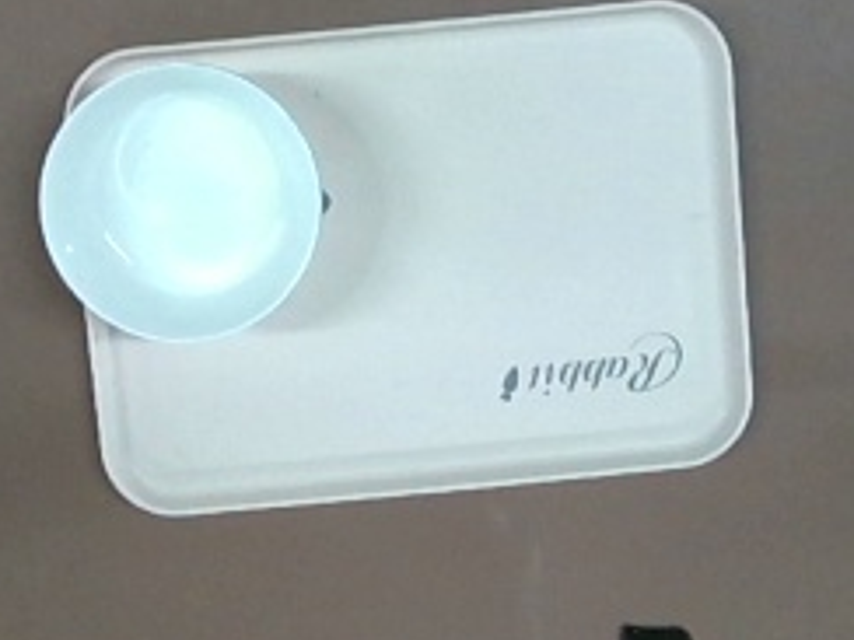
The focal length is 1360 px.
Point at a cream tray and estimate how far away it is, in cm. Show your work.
Location: (547, 340)
Endpoints: (394, 28), (436, 491)
Apparent span = √((436 − 394)² + (491 − 28)²) = 465 px
Physical span ≈ 21.9 cm
Distance = focal length × physical span ÷ apparent span = 1360 × 21.9 ÷ 465 = 64.1 cm
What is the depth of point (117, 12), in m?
0.62
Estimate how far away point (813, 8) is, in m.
0.62
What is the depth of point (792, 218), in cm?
63.3
